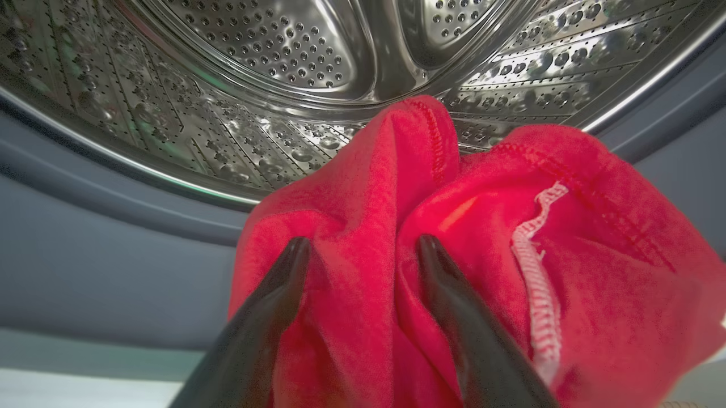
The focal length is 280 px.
> How far is the spot at column 167, row 242 from me, looking through this camera in metres?
0.129 m
> Is the camera closer to the spot at column 168, row 268 than to the spot at column 348, row 16? Reply YES or NO.
YES
> Is it the spot at column 63, row 123 or the spot at column 426, row 49 that's farther from the camera?
The spot at column 426, row 49
> How far from the camera would you say the spot at column 303, row 119 is in metres?
0.362 m
> how far is the spot at column 63, row 123 from the spot at column 168, row 268 in real life
I need it in metres.
0.080 m
